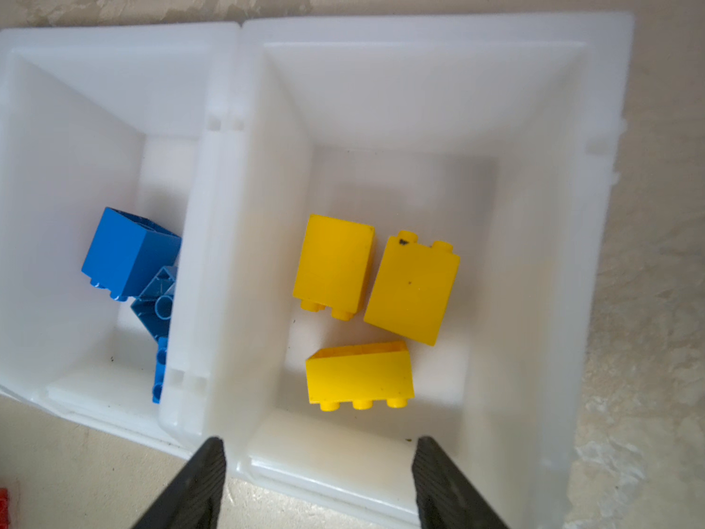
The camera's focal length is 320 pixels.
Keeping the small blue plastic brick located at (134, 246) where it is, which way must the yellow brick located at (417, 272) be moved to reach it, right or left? Left.
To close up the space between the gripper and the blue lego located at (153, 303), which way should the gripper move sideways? Left.
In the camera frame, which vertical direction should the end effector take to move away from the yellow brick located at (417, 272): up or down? Down.
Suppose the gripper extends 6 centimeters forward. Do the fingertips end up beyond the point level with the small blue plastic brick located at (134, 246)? No.
